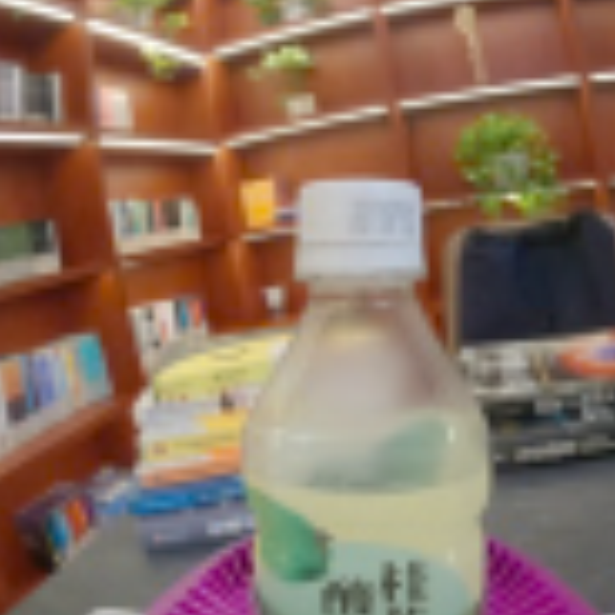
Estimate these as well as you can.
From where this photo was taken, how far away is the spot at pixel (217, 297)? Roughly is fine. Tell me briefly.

That's 9 feet.

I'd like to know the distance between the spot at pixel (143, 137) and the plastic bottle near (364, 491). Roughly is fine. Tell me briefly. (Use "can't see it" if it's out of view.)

roughly 7 feet

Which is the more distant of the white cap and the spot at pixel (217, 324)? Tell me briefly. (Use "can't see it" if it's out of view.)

It would be the spot at pixel (217, 324).

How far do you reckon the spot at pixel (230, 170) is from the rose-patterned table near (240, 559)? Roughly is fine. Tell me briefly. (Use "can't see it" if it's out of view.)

can't see it

